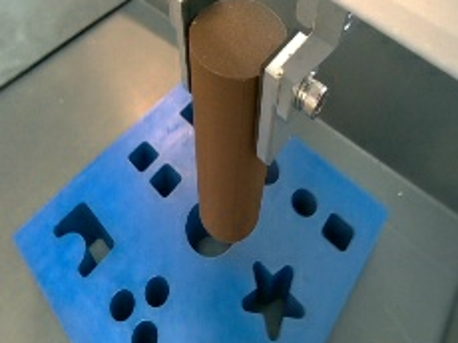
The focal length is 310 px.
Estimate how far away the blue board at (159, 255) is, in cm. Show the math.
Physical size ~ 24.3 cm
Edges: (51, 201), (326, 341)
Size in the image = sqrt((326 - 51)**2 + (341 - 201)**2) = 309 px
Depth = focal length * physical size / size in the image = 310 * 24.3 / 309 = 24.4 cm
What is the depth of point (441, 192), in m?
0.323
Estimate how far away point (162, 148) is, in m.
0.305
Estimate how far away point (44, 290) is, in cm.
23.8
